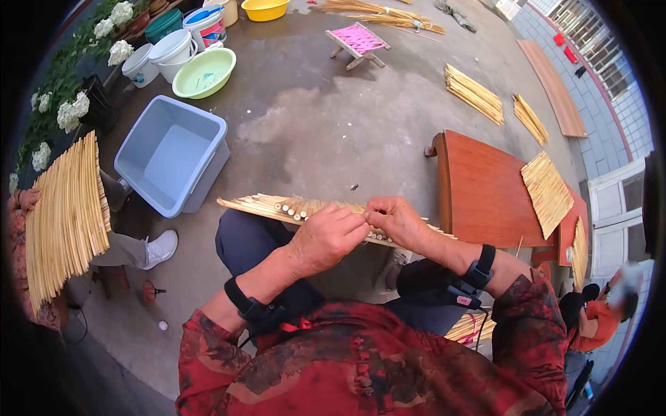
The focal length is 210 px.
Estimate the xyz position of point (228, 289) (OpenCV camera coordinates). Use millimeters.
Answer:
(-149, 120, 262)

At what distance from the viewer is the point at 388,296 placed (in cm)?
75.6

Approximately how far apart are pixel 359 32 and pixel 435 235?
1114 mm

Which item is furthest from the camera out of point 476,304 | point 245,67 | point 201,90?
point 245,67

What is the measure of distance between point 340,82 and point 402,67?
16.54 inches

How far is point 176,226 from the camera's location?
715mm

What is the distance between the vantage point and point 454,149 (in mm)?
717

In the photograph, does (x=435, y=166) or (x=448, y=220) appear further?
(x=435, y=166)

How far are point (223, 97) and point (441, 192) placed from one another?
1.07 m

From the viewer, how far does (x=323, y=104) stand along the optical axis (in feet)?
2.94

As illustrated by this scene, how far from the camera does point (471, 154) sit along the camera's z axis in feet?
2.40

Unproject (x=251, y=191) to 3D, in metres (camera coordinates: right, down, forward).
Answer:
(-0.323, -0.059, 0.797)

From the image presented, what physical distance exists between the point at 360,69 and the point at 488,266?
1.10 metres

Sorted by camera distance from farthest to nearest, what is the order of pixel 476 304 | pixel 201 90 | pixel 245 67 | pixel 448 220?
pixel 245 67 → pixel 201 90 → pixel 448 220 → pixel 476 304

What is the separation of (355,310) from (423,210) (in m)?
0.61

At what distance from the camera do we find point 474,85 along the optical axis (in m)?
1.02

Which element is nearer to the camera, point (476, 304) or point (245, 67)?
point (476, 304)

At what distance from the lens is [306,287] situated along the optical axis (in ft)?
1.54

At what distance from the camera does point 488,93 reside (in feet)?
3.35

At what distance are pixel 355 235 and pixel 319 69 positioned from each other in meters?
0.99

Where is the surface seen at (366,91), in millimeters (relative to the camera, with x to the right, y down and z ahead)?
(160, -564, 935)

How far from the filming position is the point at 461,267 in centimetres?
24.2
